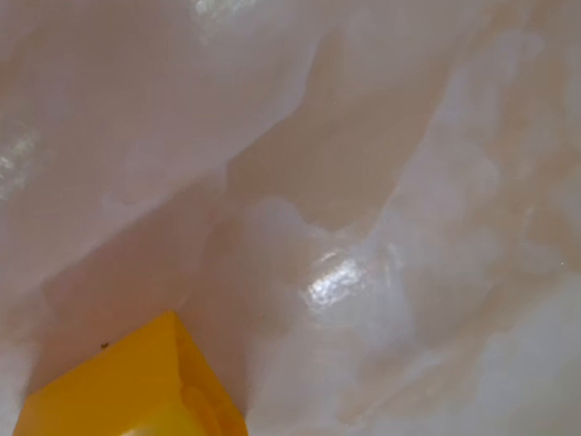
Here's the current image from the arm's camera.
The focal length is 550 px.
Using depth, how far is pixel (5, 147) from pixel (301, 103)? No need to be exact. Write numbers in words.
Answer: Six centimetres.
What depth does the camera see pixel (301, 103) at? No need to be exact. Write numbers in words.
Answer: Eleven centimetres.
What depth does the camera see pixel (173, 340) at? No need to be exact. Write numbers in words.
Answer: Ten centimetres.
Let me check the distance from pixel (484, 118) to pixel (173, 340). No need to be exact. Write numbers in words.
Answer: Seven centimetres.
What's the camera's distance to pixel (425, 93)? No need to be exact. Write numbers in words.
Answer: Eleven centimetres.
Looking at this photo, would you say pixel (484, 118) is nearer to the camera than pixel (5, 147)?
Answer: No.
